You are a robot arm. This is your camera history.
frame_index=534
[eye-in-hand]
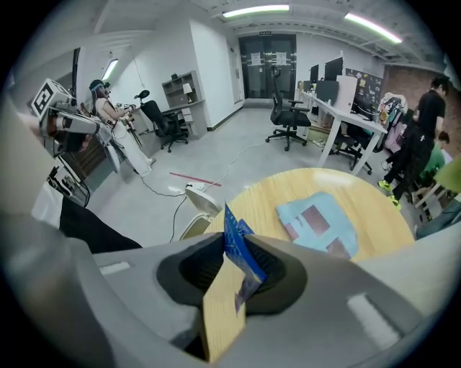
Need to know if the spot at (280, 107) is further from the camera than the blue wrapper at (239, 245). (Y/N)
Y
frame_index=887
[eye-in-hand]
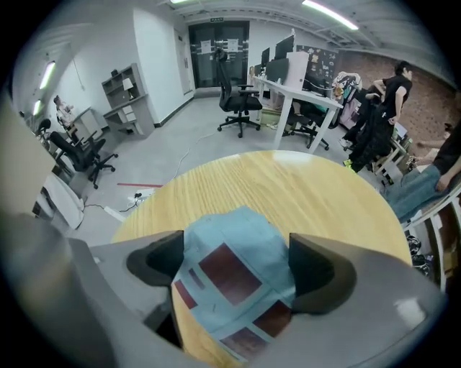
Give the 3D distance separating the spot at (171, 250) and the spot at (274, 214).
Approximately 0.4ft.
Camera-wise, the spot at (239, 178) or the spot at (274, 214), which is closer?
The spot at (274, 214), by the look of it.
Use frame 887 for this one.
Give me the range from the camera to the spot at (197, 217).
It's 0.4ft away.
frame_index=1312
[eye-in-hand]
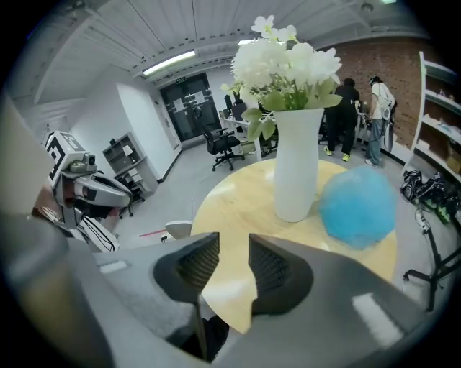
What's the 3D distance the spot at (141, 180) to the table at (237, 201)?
I get 7.3ft.
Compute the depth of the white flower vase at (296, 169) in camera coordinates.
The camera is 0.5ft from the white flower vase at (296, 169).
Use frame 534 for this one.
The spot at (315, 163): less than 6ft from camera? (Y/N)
Y
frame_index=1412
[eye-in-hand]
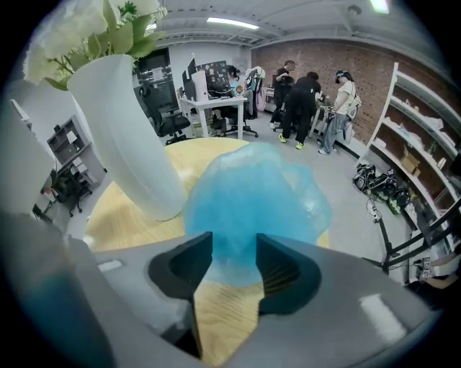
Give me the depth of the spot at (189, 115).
I'd say 6.0ft.
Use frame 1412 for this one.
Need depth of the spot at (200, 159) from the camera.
About 1.0ft.
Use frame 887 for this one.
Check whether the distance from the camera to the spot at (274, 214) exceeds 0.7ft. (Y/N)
N
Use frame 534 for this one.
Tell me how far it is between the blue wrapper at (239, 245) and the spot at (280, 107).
Straight line: 5.4ft.
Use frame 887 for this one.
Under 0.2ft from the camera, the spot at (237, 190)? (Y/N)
N
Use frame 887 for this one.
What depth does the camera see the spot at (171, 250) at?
It's roughly 0.2ft from the lens.
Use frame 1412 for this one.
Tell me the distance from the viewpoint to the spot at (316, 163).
Roughly 4.7ft.
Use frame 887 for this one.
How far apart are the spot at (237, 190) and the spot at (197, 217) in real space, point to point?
Best guess: 0.2ft.
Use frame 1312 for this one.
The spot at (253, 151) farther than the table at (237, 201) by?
Roughly 6.1ft farther from the camera.
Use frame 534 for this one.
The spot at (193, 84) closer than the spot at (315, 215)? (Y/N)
N
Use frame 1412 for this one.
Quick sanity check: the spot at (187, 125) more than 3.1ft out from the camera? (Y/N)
Y
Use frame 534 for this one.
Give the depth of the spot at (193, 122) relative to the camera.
Estimated at 5.9ft.
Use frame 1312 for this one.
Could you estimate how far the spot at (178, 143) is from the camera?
12.0ft.
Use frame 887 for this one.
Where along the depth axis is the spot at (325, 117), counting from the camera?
2.6ft, roughly.
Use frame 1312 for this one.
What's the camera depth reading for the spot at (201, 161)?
Estimated at 8.2ft.
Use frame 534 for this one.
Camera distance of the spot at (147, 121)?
The camera is 7.1ft from the spot at (147, 121).
